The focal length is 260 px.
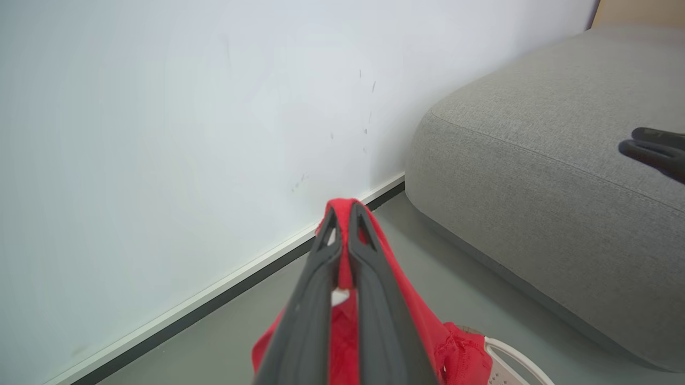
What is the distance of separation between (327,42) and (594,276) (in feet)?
1.798

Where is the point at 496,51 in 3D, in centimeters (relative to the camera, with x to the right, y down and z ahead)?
(44.4, -45.3, 73.6)

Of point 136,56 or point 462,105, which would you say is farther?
point 462,105

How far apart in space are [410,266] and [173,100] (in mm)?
569

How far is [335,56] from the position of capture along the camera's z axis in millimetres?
471

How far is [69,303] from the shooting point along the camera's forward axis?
0.402m

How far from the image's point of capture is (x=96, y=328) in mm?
448

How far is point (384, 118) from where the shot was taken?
2.028ft

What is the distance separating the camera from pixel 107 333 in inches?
18.40

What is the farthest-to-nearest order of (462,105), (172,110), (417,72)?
(417,72), (462,105), (172,110)

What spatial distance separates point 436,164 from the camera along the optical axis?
49.2 centimetres

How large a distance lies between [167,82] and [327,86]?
0.265m

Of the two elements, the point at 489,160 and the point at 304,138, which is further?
the point at 304,138

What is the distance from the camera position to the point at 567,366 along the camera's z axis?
44.2cm

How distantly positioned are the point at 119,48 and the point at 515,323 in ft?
2.570

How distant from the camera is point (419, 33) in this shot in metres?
0.555

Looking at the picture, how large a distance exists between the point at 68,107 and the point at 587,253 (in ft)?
2.302

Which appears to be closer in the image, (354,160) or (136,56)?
(136,56)

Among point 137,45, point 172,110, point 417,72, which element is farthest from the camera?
point 417,72

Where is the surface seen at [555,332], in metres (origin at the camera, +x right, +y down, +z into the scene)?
(0.410, 0.248, 0.486)

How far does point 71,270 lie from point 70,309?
0.277 ft

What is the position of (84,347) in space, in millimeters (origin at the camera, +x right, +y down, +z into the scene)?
(-492, 268, 452)

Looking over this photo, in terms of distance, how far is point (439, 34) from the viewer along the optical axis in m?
0.586
